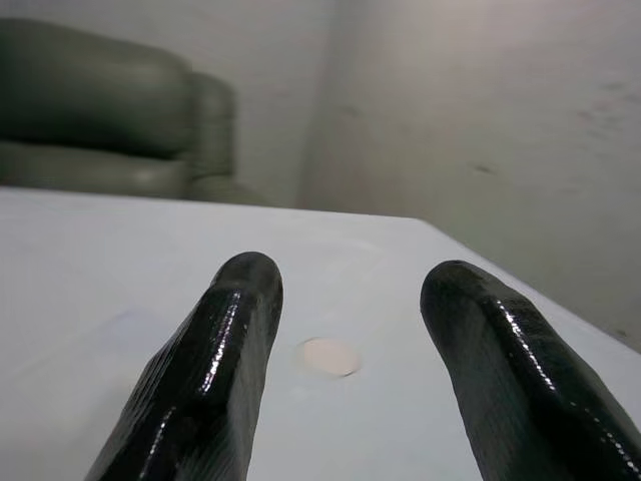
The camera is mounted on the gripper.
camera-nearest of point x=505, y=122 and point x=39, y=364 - Point x=39, y=364
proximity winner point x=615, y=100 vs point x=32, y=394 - Point x=32, y=394
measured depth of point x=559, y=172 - 82 centimetres
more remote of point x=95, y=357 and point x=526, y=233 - Point x=526, y=233
